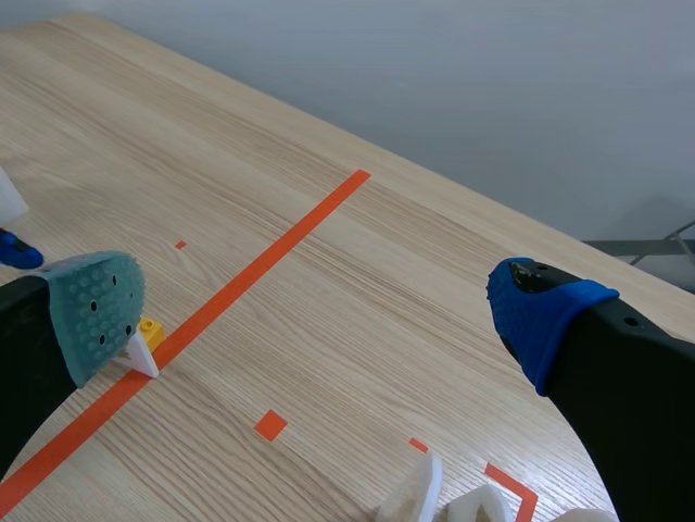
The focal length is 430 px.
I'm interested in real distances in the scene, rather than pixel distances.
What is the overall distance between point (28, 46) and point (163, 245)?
1.676 feet

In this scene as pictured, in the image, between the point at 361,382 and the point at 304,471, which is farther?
the point at 361,382

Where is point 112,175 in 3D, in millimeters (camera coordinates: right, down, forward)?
(-290, -100, 505)

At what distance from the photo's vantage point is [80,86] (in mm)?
617

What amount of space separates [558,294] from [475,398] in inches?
12.46

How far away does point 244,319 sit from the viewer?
0.40m

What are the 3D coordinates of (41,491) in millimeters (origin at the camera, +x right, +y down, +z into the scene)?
(-218, 162, 293)

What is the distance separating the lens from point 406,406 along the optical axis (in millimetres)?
365

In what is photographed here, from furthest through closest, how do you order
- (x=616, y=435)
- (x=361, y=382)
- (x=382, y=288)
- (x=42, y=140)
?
(x=42, y=140) → (x=382, y=288) → (x=361, y=382) → (x=616, y=435)

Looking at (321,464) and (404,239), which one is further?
(404,239)

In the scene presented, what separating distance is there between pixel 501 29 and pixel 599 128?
440 mm

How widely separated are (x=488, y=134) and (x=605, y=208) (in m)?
0.58

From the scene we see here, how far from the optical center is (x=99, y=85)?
625 millimetres

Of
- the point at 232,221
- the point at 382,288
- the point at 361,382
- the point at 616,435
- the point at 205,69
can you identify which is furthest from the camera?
the point at 205,69

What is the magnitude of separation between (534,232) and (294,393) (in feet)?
1.15

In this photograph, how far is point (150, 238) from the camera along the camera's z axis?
1.475 feet

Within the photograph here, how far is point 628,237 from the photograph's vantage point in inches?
60.14

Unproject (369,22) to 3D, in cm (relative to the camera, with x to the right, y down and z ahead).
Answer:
(3.1, -48.4, 86.3)

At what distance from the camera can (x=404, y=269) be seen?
1.524ft

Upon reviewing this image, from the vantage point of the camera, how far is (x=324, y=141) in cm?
59.8

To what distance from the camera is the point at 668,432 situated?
65 mm

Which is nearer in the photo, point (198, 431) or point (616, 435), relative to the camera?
point (616, 435)

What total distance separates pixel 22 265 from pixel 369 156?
41.0 cm
